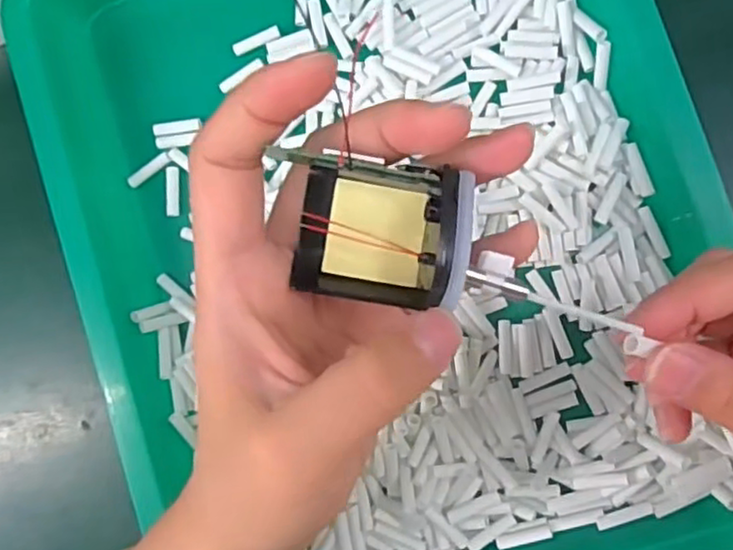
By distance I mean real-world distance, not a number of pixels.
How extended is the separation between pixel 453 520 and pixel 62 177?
223 mm

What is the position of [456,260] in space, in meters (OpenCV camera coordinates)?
(0.022, -0.004, 0.157)

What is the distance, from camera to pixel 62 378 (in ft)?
1.084

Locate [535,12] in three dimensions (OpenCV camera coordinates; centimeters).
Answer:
(7.3, -11.3, 27.7)

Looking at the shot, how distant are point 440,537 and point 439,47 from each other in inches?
8.20

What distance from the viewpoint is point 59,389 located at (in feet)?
1.083

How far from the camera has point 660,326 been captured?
0.585 ft

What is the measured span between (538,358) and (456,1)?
0.525ft

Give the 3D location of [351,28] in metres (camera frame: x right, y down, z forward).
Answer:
(-0.006, -0.112, 0.297)

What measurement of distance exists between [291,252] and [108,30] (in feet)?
0.709

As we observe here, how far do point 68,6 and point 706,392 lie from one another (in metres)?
0.308

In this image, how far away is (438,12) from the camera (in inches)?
11.37

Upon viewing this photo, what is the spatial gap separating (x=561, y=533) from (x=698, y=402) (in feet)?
0.373

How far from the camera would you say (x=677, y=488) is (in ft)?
0.825

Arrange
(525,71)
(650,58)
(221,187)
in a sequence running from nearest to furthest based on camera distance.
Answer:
(221,187)
(650,58)
(525,71)

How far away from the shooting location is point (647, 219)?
26.6 centimetres

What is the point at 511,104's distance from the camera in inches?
10.96

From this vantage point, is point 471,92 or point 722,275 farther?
point 471,92

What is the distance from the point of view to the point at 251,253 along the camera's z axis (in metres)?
0.163

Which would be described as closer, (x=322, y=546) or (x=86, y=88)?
(x=322, y=546)

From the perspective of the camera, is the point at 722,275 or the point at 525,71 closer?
the point at 722,275

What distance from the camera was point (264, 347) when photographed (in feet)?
0.532

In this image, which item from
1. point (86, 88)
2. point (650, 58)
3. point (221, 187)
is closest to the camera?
point (221, 187)
